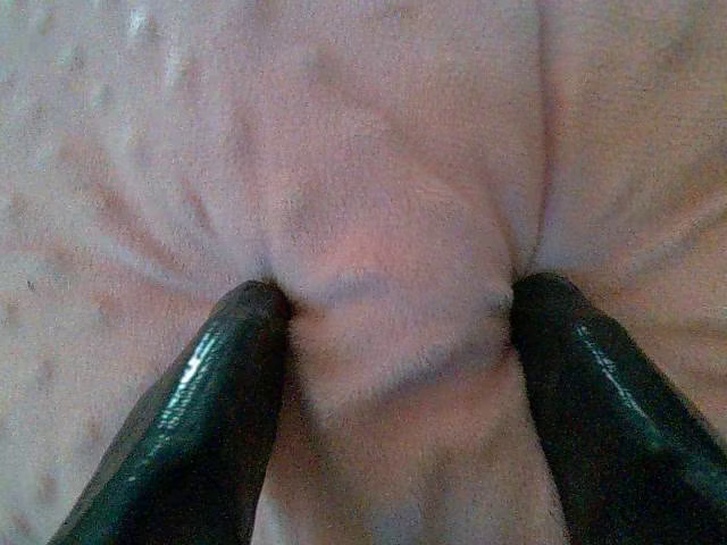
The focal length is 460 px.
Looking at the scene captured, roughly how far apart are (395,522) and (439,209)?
0.054 meters

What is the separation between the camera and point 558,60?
0.277ft

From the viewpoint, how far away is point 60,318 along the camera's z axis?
113 mm

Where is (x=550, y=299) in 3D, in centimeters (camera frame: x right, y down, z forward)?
(3.3, 0.5, 8.2)

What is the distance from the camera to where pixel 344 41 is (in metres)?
0.088

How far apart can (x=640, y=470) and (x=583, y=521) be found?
0.017 m

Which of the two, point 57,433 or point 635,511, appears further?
point 57,433

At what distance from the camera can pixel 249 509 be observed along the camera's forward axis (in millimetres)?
74

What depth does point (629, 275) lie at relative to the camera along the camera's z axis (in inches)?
3.64

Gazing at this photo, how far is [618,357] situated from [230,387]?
0.187 feet

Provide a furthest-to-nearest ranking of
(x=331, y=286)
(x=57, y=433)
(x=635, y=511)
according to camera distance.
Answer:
(x=57, y=433), (x=331, y=286), (x=635, y=511)

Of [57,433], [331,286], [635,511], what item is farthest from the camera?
[57,433]

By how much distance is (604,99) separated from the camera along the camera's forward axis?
0.085m

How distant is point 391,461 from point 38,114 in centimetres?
12.4

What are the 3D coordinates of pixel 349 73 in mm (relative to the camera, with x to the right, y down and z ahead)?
(-2, -37, 87)

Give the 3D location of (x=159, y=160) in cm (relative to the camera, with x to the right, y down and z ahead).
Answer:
(-4.6, -2.5, 10.5)

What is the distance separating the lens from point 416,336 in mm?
79

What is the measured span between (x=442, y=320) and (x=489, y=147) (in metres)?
0.033

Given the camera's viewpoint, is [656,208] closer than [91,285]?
Yes

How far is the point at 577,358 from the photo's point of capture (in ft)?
0.232

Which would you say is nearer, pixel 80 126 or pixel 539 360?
pixel 539 360

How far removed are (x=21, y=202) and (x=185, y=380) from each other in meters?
0.087

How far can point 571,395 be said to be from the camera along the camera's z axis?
72 millimetres
